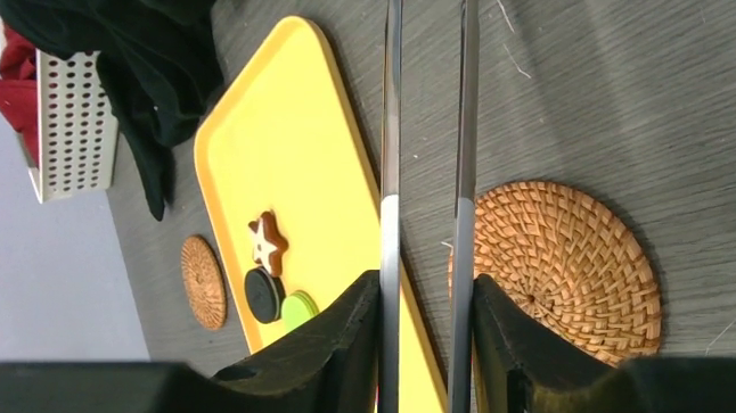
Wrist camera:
How far do I need to slide sideways to line up with the yellow tray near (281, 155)? Round it.
For the yellow tray: 11 cm to the left.
How far do I need to slide sideways to line up with the black cloth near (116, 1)? Round it.
For the black cloth: 24 cm to the left.
How far do I need to slide sideways to line up with the wicker coaster near (197, 257)? Round it.
For the wicker coaster near (197, 257): 24 cm to the left.
After going 40 cm forward, am I still short of the yellow tray? Reply YES or NO.
NO
How much approach distance remains between the fingertips and the black cloth? Round it.
About 29 cm.
how far ahead along the gripper direction is the wicker coaster near (197, 257)
Round it.
Still 21 cm.
